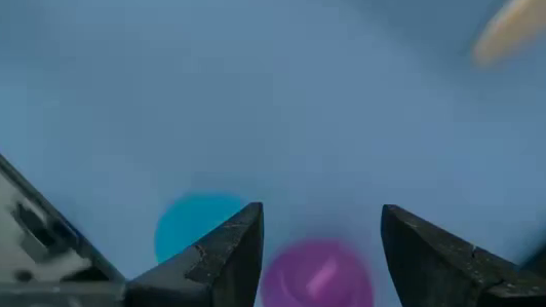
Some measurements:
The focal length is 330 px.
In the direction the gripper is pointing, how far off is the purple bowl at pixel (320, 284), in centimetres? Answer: 20.3
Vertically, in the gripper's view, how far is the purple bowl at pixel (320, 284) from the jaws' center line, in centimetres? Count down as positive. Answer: +20.5
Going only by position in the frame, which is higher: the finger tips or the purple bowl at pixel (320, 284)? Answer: the finger tips
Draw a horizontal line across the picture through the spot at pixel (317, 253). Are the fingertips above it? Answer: yes
